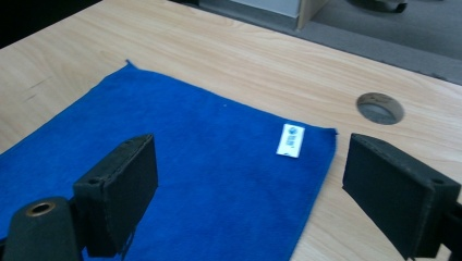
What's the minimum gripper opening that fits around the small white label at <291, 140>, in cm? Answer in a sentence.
The physical width of the small white label at <291, 140> comes out to 2.1 centimeters.

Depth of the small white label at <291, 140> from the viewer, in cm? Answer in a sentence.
Looking through the camera, the small white label at <291, 140> is about 24.0 centimeters away.

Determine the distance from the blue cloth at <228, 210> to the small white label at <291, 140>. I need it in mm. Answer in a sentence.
The actual distance between the blue cloth at <228, 210> and the small white label at <291, 140> is close to 94 millimeters.

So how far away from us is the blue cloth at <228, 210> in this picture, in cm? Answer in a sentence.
The z-distance from the camera to the blue cloth at <228, 210> is 20.3 centimeters.

